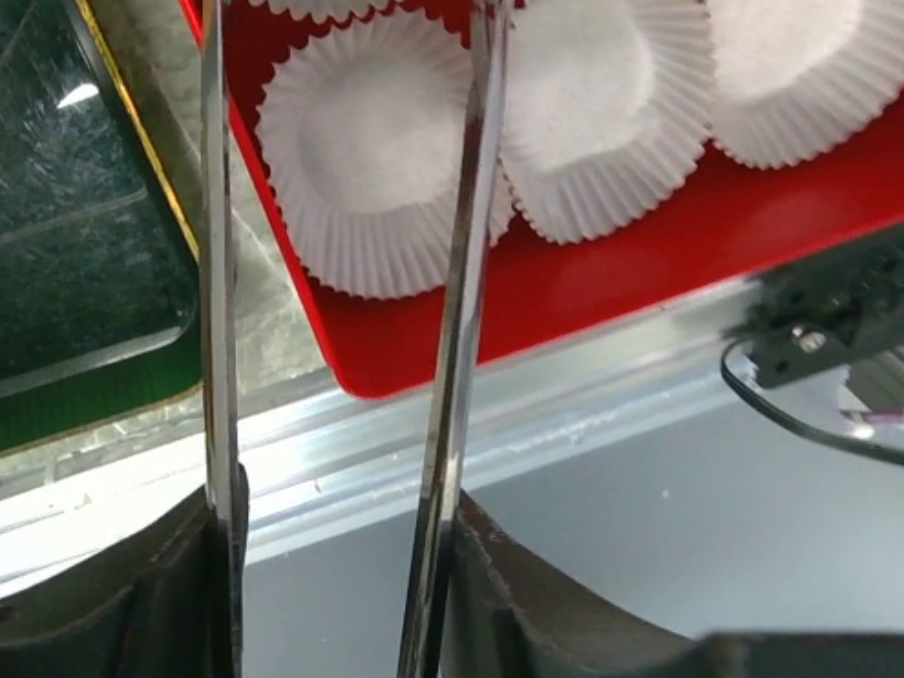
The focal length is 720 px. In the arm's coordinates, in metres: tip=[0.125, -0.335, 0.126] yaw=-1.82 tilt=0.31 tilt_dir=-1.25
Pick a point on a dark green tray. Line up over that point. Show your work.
Dark green tray: pixel (8, 181)
Where the gripper would land: (339, 489)
Offset right in the picture ≈ -0.071 m
Offset up in the picture ≈ 0.027 m
Picture right, in the arm's axes = (cos(yaw), sin(yaw)) = (cos(-1.82), sin(-1.82)) = (-0.247, -0.969)
Picture up, in the arm's axes = (-sin(yaw), cos(yaw)) = (0.969, -0.247)
Move = offset right × picture right + offset up × picture up = -0.071 × (-0.247, -0.969) + 0.027 × (0.969, -0.247) = (0.044, 0.062) m
Target = tip + move = (0.125, -0.335) + (0.044, 0.062) = (0.169, -0.273) m
Distance to move = √(0.044² + 0.062²) = 0.076 m
Lined up already (within 0.02 m)? 0.076 ≥ 0.02, so no
